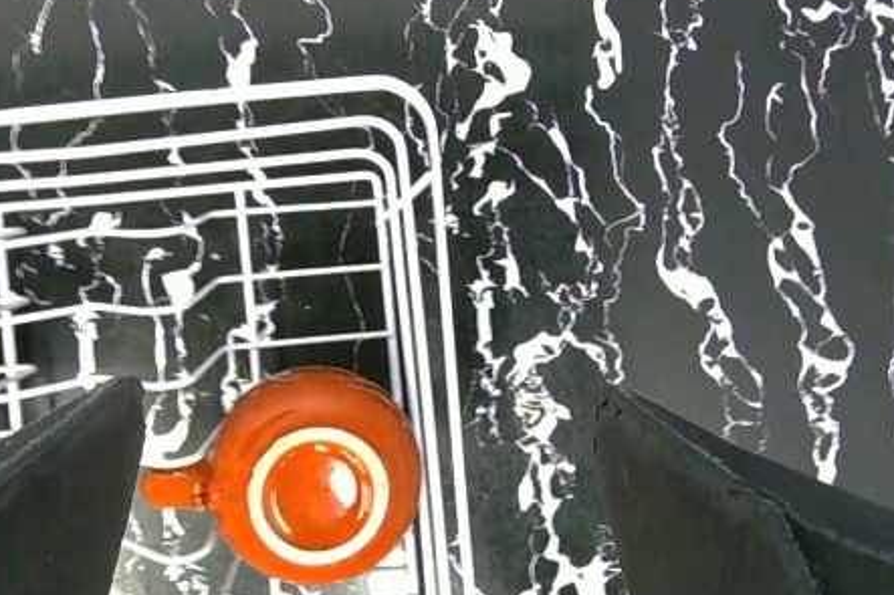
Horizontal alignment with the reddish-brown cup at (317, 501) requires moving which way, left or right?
I'm going with left.
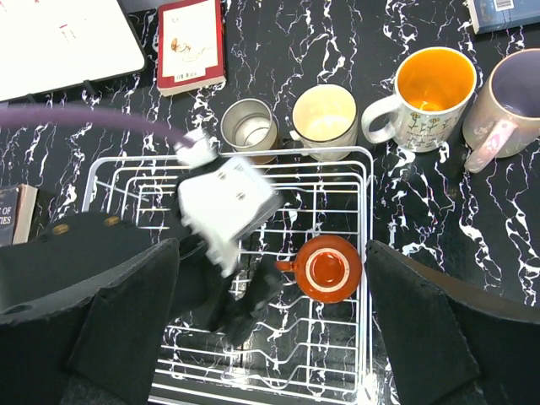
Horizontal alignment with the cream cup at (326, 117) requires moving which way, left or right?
I'm going with right.
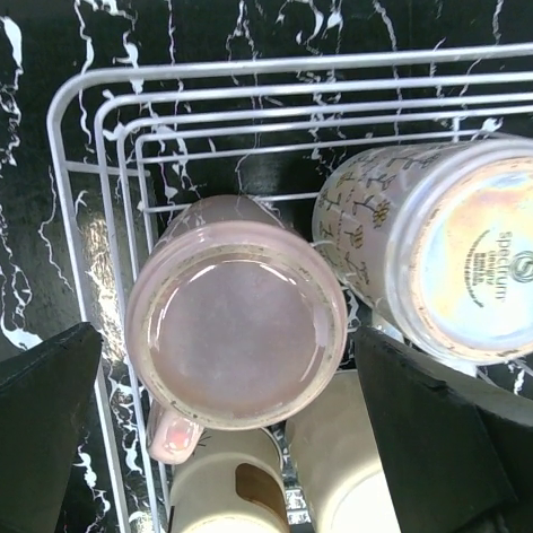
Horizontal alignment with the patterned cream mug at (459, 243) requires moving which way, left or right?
I'm going with right.
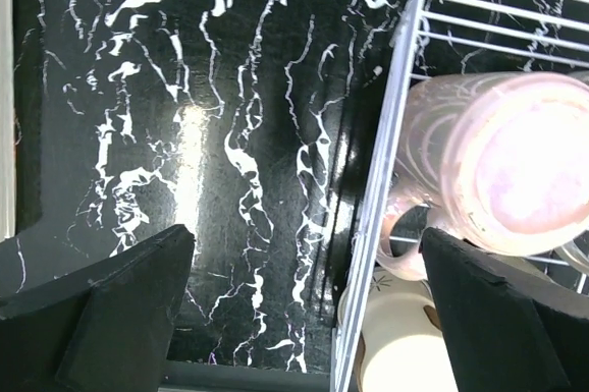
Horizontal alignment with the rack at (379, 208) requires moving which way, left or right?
I'm going with right.
